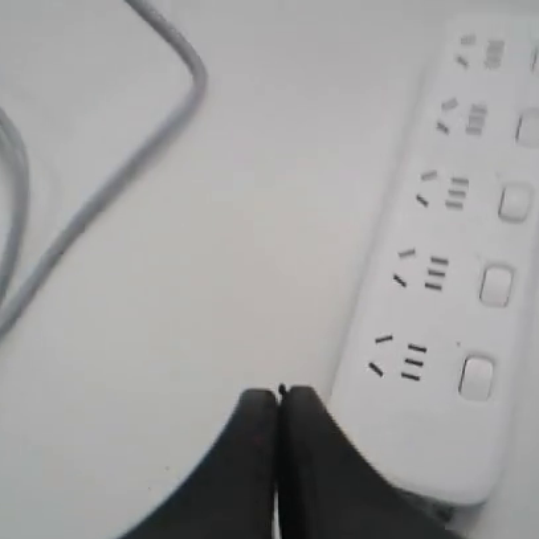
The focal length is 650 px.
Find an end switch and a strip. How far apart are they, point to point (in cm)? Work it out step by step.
End switch: pixel (474, 378), depth ≈ 26.7 cm
Strip: pixel (474, 253), depth ≈ 28.8 cm
Offset in the image plane ≈ 5.2 cm
Depth offset = 28.8 - 26.7 = 2.1 cm
Distance = sqrt(offset in the image plane^2 + depth offset^2) = sqrt(5.2^2 + 2.1^2) = 5.6 cm
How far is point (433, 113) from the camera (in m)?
0.322
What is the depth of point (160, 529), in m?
0.070
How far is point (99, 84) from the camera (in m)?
0.410
